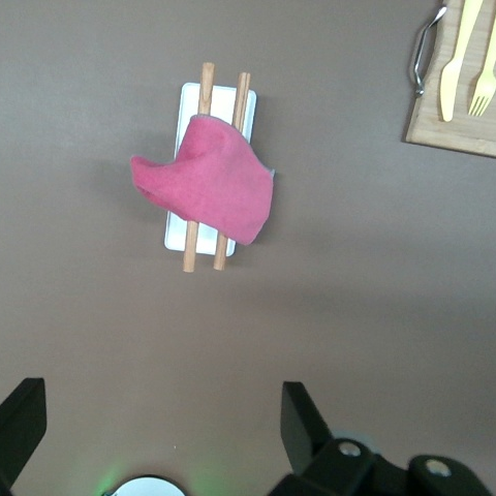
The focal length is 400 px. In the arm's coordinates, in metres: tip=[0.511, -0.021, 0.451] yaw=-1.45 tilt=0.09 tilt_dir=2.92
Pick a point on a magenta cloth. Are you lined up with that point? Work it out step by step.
Magenta cloth: pixel (215, 185)
Going straight down, the gripper lands at: (189, 257)
Offset right in the image ~ 0.031 m
Offset up in the image ~ 0.087 m
Image right, in the arm's axes = (cos(yaw), sin(yaw)) = (cos(-1.45), sin(-1.45)) = (0.121, -0.993)
Image up, in the arm's axes = (-sin(yaw), cos(yaw)) = (0.993, 0.121)
Move = offset right * image right + offset up * image up = 0.031 * (0.121, -0.993) + 0.087 * (0.993, 0.121) = (0.090, -0.020) m
New position = tip + move = (0.511, -0.021) + (0.090, -0.020) = (0.601, -0.041) m
Distance to move = sqrt(0.090**2 + (-0.020)**2) = 0.092 m
Lined up (within 0.02 m)? 0.092 >= 0.02, so no
